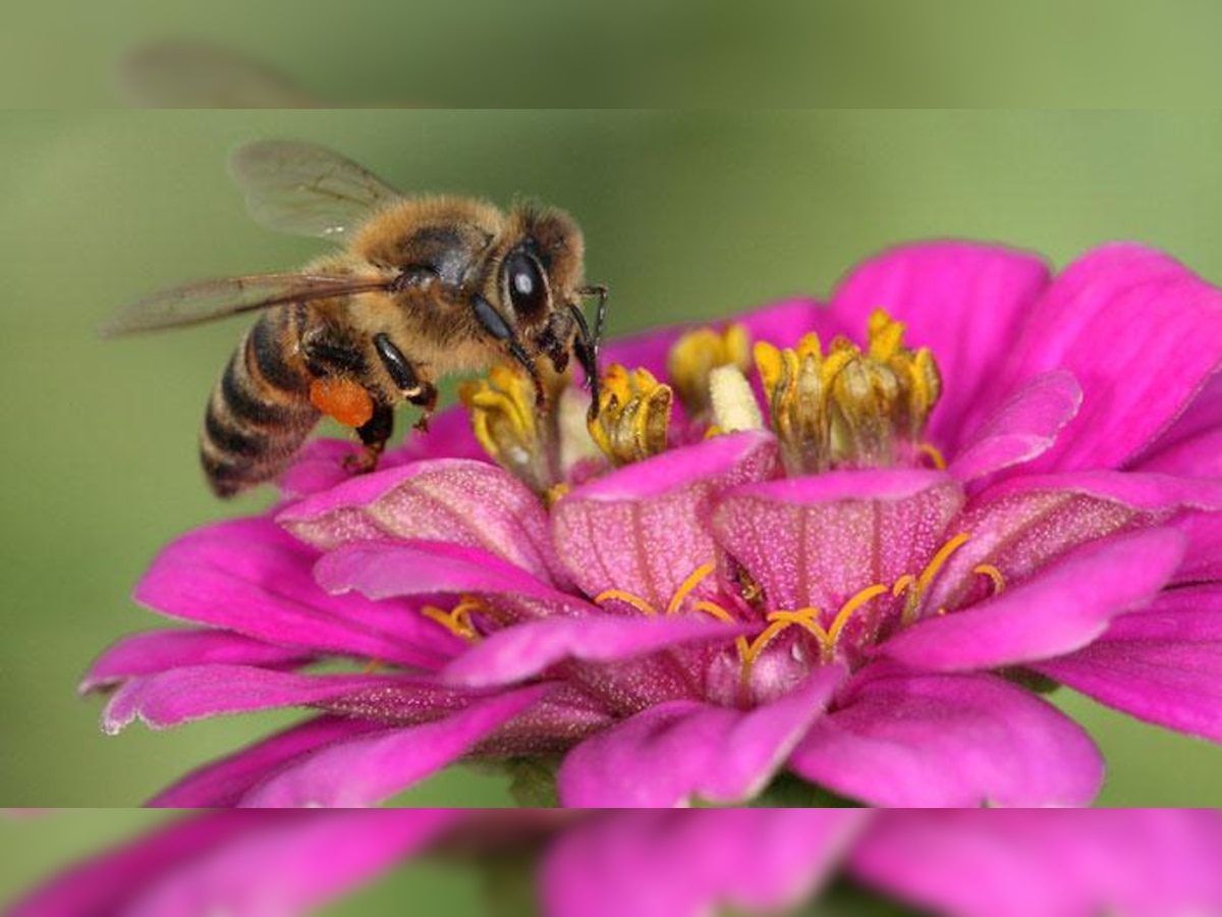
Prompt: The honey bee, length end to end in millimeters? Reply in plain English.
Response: 14 millimeters end to end.

